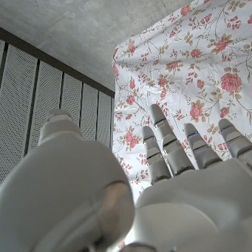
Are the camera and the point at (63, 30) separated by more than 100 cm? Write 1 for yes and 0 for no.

1

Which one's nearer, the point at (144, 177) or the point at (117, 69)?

The point at (144, 177).

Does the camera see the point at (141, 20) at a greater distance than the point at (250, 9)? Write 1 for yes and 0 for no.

1

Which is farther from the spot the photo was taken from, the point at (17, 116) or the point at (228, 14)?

The point at (17, 116).

